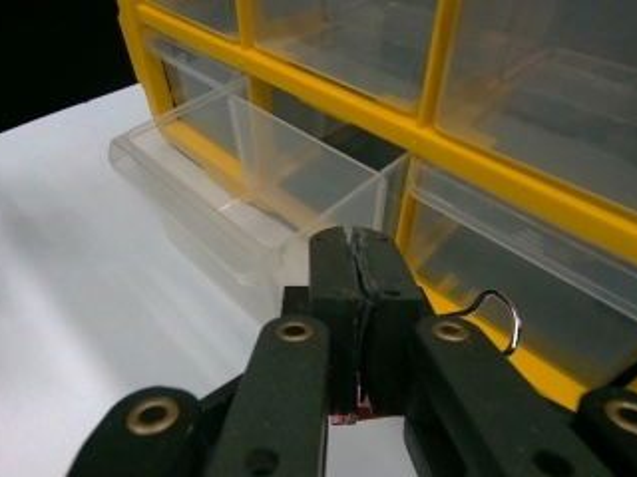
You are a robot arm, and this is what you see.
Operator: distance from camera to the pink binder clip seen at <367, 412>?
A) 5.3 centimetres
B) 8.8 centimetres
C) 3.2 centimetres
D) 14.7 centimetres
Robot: B
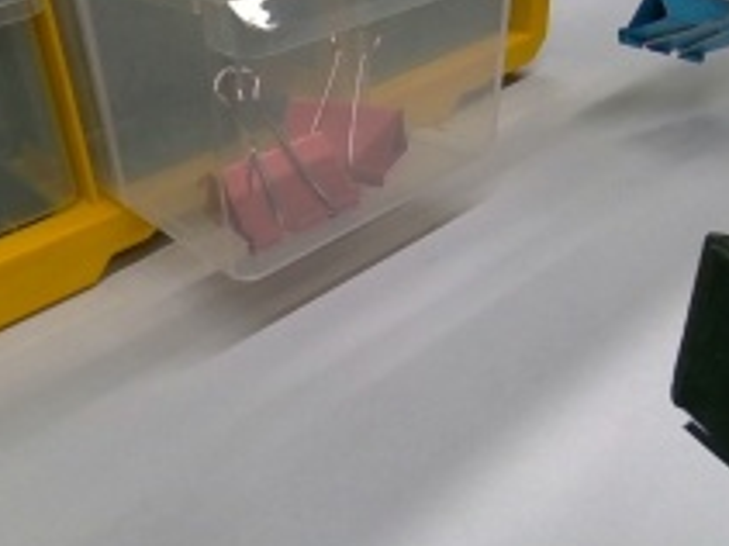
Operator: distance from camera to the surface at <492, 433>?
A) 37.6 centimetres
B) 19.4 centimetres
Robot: B
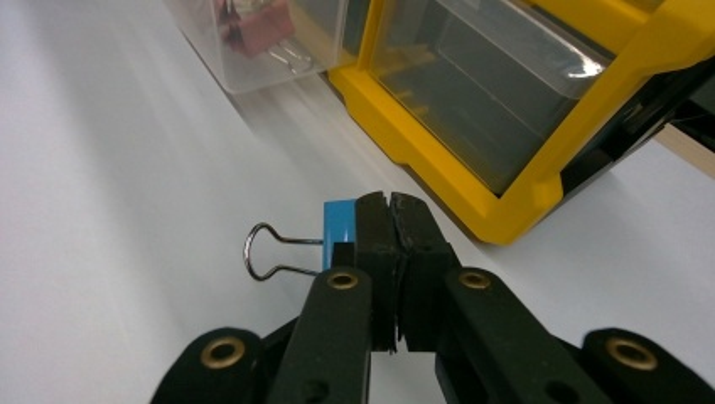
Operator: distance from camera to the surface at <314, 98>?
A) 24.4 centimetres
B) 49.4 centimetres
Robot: A
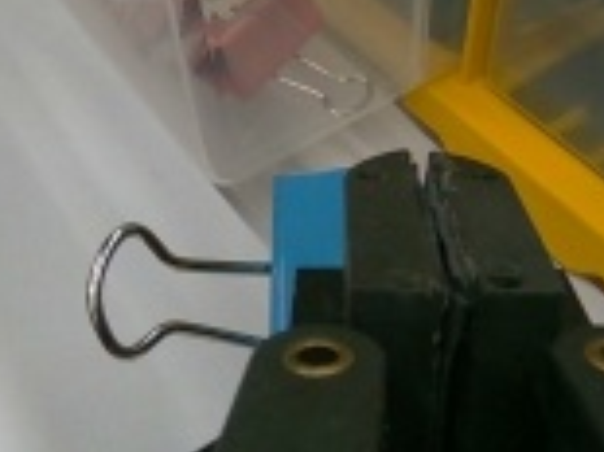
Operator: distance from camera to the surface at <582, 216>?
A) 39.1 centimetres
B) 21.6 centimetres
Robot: B
